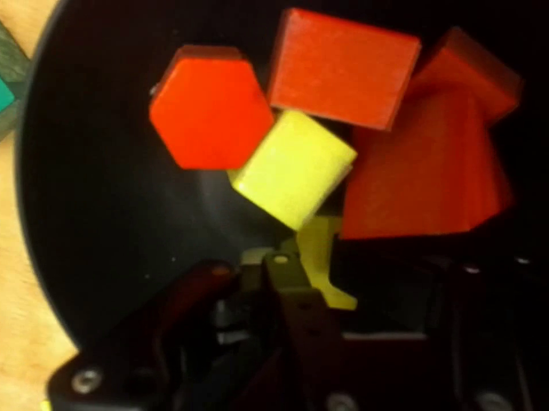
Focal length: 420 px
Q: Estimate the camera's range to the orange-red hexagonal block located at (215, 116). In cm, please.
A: about 12.8 centimeters
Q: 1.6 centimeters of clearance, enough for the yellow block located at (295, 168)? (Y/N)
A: N
